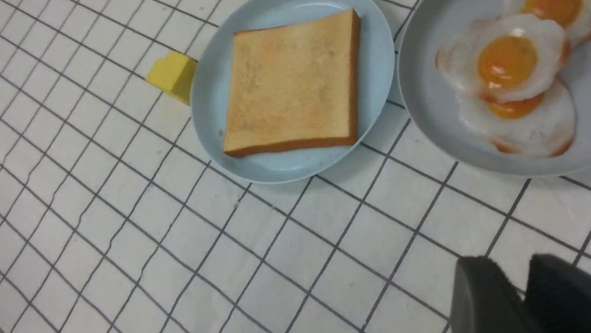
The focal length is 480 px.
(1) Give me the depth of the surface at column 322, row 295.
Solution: 36 centimetres or so.
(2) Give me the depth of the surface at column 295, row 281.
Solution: 37 centimetres or so.
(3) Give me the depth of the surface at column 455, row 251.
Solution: 33 centimetres or so.
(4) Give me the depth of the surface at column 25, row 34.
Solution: 62 centimetres or so.
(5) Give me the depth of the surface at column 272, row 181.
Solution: 39 centimetres or so.
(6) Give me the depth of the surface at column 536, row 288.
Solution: 10 centimetres or so.
